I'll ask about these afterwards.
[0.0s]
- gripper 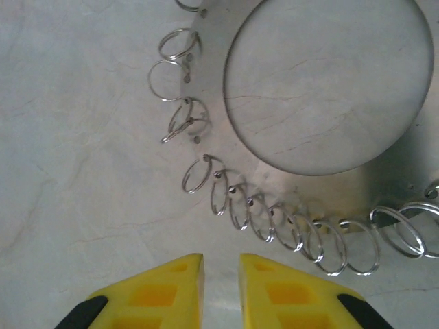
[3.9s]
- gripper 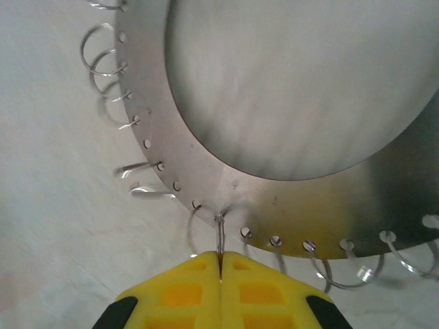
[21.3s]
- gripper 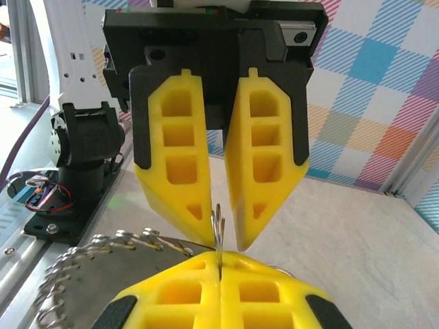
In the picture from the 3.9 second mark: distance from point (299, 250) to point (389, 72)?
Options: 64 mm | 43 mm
64 mm
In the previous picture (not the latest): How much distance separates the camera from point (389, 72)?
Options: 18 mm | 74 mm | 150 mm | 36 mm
74 mm
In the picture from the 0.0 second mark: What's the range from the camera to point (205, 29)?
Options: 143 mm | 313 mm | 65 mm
143 mm
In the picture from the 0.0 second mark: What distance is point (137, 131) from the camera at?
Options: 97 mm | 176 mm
176 mm
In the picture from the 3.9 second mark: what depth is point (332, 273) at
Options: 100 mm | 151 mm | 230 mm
100 mm
